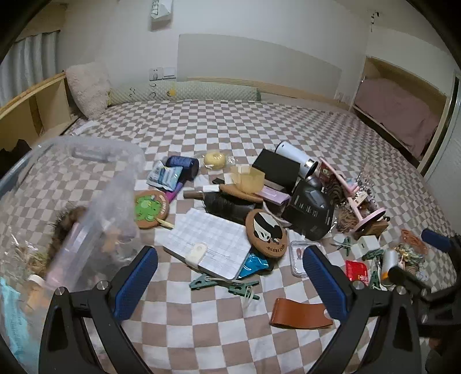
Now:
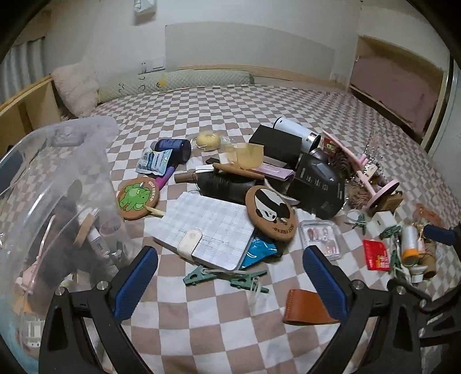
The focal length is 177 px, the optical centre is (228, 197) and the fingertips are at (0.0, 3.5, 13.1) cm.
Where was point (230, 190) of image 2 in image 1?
[233, 210]
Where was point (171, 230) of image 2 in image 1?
[180, 242]
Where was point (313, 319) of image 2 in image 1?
[295, 323]
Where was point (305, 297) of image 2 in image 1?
[289, 305]
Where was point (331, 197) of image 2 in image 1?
[320, 222]
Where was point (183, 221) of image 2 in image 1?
[191, 235]
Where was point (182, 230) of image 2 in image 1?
[190, 243]
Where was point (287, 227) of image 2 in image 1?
[279, 246]
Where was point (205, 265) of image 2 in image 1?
[209, 273]
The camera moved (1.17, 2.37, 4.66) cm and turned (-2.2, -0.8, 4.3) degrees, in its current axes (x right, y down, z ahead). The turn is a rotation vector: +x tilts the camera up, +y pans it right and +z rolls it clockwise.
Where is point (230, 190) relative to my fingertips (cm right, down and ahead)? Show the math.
Match in image 1: (233, 210)
Lens distortion: small
Corrected for the turn = (233, 210) rotated by (2.2, 0.8, -4.3) degrees = (236, 203)
Shift in y = 203 − 190 = 13 px
Pixels from centre = 203 − 197 = 6 px
Depth = (focal length × move down − pixels from centre × move ahead) / shift = (177 × 2.37 − 6 × 4.66) / 13 = (419.49 − 27.96) / 13 = 391.53 / 13 = 30.1 cm
Right of the camera = (x − centre x) × depth / focal length = (230 − 228) × 30.1 / 177 = 0.3 cm
Down from the camera = (y − centre y) × depth / focal length = (190 − 197) × 30.1 / 177 = -1.2 cm
Offset = (right, down, depth) − fingertips = (0.3, -1.2, 30.1) − (0.0, 3.5, 13.1) = (0.3, -4.7, 17.0) cm
Between the fingers? no
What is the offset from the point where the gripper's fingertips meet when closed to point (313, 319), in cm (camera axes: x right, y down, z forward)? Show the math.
Match in image 1: (295, 323)
Lens distortion: too large to triangulate
Depth by eye ≈ 16.8 cm
Right of the camera ≈ 10.9 cm
Down from the camera ≈ 15.7 cm
Offset = (right, down, depth) − fingertips = (10.9, 15.7, 16.8) − (0.0, 3.5, 13.1) = (10.9, 12.2, 3.7) cm
Between the fingers? no
